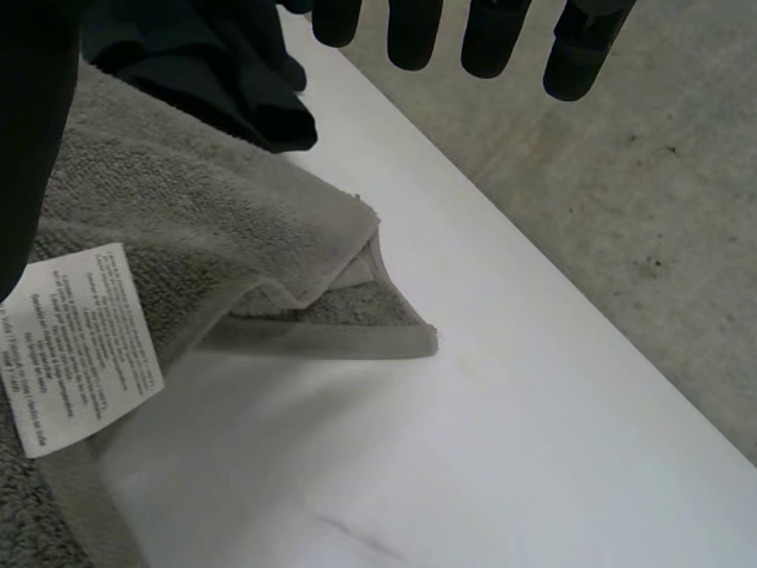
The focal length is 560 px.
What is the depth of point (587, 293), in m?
0.633
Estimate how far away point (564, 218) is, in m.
0.640
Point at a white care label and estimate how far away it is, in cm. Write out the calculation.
Position in the image: (69, 333)
Edges: (45, 262), (99, 429)
Apparent size = √((99 - 45)² + (429 - 262)²) = 176 px
Physical size ≈ 4.5 cm
Distance = focal length · physical size / apparent size = 560 · 4.5 / 176 = 14.3 cm
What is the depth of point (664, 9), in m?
0.556
